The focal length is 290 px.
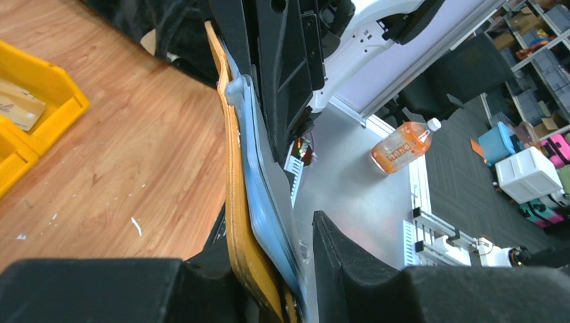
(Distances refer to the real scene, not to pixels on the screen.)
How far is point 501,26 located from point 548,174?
10.119 ft

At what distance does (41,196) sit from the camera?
405mm

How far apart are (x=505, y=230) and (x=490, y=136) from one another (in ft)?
4.038

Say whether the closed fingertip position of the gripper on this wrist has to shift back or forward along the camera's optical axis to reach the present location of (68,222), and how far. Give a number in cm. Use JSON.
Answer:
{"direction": "forward", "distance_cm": 25.9}

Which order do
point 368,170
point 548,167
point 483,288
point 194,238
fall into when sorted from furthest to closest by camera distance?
1. point 548,167
2. point 368,170
3. point 194,238
4. point 483,288

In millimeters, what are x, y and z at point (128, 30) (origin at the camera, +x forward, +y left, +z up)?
(589, 333, 274)

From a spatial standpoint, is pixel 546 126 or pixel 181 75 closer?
pixel 181 75

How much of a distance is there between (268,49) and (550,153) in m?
4.304

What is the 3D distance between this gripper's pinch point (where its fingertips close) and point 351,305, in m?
0.096

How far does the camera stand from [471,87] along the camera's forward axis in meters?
2.127

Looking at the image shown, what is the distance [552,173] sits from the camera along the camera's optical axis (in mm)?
2993

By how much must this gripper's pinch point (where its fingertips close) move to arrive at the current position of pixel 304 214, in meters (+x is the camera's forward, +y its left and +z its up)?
(0.482, -0.032, -0.091)

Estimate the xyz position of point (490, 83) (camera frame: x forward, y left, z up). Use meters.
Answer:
(2.037, -1.422, 0.573)

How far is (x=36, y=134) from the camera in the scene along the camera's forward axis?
1.334ft

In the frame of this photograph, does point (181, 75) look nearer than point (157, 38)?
No

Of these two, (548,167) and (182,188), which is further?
(548,167)

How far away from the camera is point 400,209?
817 millimetres

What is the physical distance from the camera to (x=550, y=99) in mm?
3642

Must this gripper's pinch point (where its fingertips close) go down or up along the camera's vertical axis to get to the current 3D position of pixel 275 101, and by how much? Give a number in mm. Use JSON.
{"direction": "up", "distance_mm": 50}

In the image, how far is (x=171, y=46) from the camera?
61.8 centimetres

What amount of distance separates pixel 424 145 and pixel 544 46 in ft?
15.278

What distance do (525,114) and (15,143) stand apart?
16.100 ft

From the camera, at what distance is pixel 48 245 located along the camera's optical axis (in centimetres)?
38.5

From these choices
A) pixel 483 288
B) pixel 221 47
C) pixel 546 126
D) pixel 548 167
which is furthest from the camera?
pixel 546 126

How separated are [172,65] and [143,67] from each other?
6.2 centimetres

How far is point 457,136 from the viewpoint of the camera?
3.347m

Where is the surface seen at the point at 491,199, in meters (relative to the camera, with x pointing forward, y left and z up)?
(3.058, -2.139, -0.372)
